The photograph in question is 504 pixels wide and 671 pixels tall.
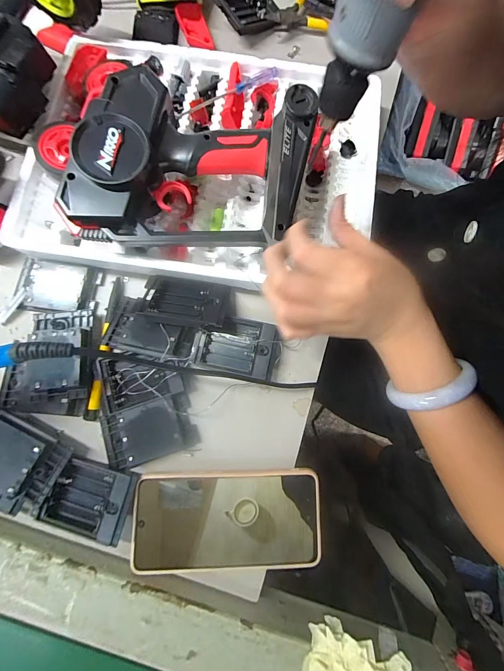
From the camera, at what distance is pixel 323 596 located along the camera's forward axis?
1.382ft

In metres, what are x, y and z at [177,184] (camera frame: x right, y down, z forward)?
(-0.063, -0.136, 0.258)

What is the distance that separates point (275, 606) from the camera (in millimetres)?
307

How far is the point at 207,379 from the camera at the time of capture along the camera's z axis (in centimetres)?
31.8

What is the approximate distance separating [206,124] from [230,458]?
349 mm

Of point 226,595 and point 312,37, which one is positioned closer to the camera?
point 226,595

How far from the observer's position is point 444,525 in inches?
17.79

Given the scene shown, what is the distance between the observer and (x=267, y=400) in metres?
0.32

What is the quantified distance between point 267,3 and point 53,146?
0.32 m

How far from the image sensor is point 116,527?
11.43 inches

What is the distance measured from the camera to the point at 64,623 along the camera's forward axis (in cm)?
28.7

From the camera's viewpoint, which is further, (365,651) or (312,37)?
(312,37)

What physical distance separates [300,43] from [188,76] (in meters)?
0.16

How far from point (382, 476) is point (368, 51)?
58.0 cm

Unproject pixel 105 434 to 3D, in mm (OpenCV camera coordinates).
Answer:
(-134, 87, 313)

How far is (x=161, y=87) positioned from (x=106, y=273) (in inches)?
7.26

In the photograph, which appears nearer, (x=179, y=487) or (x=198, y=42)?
(x=179, y=487)

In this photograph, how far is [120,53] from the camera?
1.032ft

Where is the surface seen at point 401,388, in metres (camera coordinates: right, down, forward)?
(0.123, 0.040, 0.246)

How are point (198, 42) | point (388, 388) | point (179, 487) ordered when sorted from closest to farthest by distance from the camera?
point (388, 388)
point (179, 487)
point (198, 42)

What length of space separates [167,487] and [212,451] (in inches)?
1.85

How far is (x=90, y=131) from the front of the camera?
223 mm

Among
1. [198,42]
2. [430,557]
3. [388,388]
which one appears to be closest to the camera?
[388,388]
